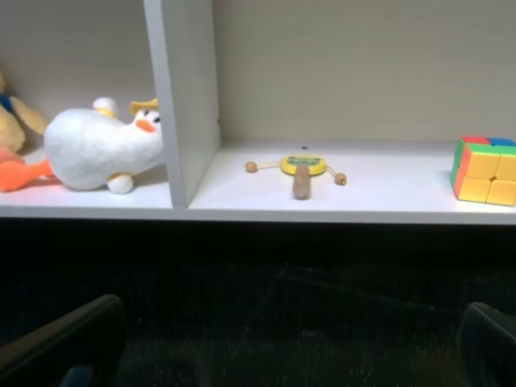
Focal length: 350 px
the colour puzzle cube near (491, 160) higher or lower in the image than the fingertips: Higher.
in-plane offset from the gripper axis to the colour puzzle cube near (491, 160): 17.1 cm to the right, 4.4 cm down.
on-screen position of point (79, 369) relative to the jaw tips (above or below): Below.
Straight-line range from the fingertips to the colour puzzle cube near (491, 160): 27.9 cm.
